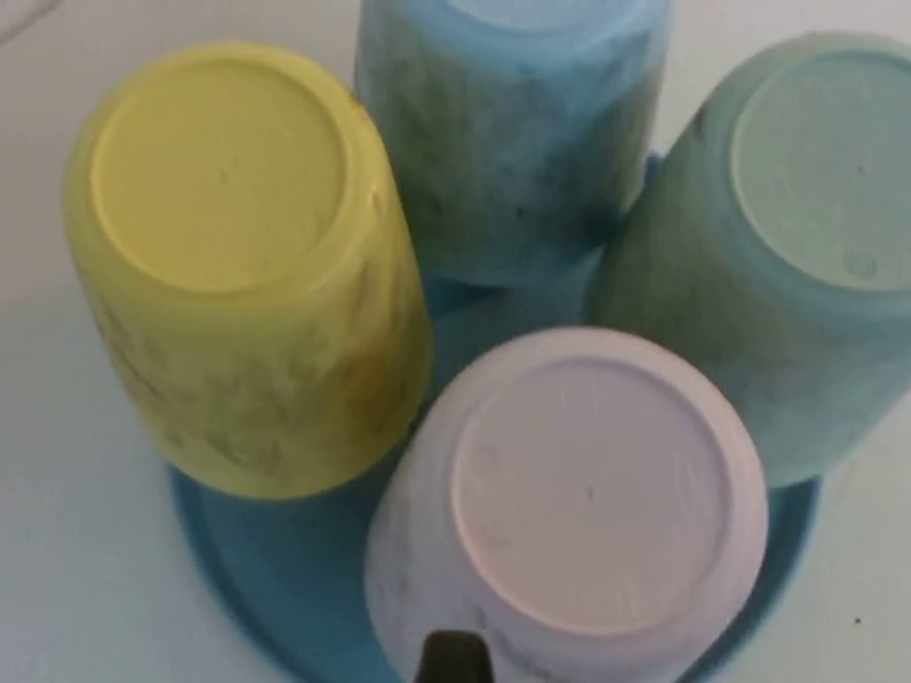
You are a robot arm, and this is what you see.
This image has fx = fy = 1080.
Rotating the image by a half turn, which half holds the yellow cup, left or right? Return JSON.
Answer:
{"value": "right"}
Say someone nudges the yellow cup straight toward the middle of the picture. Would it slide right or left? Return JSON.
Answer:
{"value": "right"}
